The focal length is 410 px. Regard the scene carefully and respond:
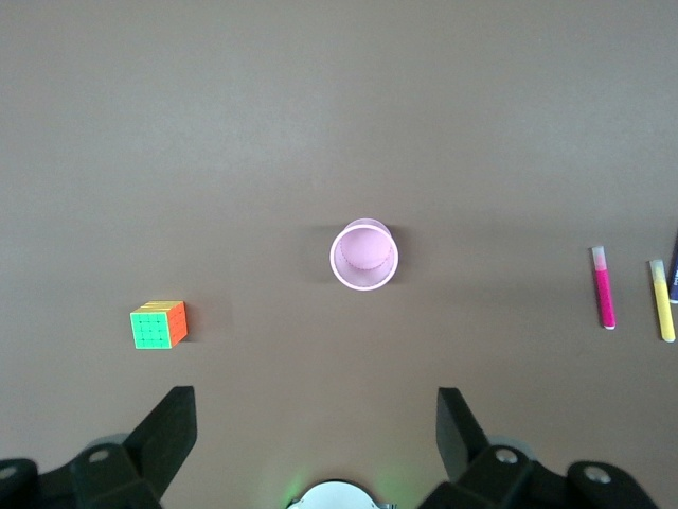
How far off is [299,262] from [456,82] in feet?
1.159

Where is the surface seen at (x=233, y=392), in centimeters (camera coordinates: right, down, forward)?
(-18.9, 23.4, 71.6)

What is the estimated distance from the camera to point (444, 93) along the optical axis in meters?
0.586

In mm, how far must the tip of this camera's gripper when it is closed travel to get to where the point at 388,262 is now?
443

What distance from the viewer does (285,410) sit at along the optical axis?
71.6 cm

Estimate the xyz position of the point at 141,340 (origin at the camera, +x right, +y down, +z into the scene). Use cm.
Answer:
(-31.5, 12.8, 64.1)

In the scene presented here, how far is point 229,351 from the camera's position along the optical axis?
70.0cm

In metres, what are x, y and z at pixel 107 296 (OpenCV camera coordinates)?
(-0.400, 0.064, 0.697)

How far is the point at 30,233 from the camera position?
26.96 inches

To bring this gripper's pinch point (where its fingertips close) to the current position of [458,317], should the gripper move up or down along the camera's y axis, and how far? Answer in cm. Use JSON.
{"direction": "down", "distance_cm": 3.1}

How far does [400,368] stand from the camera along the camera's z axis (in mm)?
680

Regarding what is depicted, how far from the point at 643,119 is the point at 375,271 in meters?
0.433

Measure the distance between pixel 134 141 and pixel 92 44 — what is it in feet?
0.493

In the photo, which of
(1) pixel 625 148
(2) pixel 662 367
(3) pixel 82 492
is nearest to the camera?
(3) pixel 82 492

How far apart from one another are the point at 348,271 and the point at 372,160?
0.170m

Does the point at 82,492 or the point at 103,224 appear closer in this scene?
the point at 82,492

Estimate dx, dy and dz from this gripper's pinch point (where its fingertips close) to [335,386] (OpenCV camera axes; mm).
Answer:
(-1, 154, 533)

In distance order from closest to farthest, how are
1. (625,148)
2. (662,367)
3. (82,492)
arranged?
(82,492)
(625,148)
(662,367)

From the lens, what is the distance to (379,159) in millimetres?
613

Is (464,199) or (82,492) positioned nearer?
(82,492)

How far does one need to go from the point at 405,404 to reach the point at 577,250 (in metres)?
0.368

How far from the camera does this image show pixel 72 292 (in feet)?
2.300

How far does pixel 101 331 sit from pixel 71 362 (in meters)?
0.089

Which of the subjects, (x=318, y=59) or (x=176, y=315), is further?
(x=176, y=315)

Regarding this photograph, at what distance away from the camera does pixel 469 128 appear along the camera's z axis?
0.593m

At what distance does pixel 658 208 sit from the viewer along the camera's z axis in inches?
23.39

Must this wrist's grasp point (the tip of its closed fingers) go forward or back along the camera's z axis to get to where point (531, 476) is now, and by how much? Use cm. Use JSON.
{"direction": "back", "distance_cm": 6.5}
